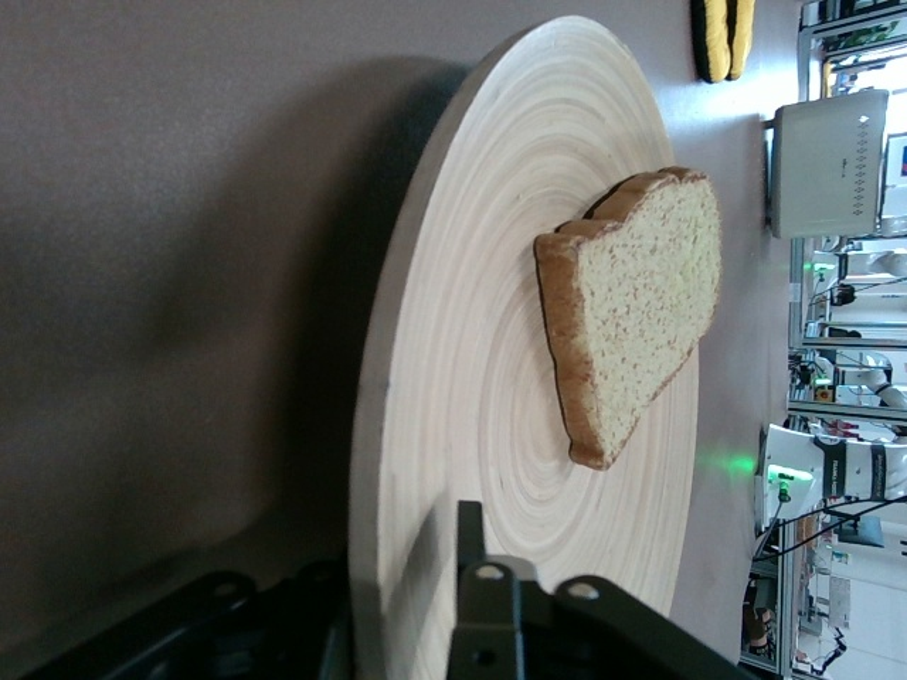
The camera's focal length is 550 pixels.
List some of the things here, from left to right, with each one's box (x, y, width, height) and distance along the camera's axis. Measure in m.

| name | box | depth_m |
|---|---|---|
| round wooden board | [350, 17, 349, 663] | 0.174 |
| bread slice | [534, 167, 187, 302] | 0.249 |
| yellow black object | [690, 0, 65, 84] | 0.524 |

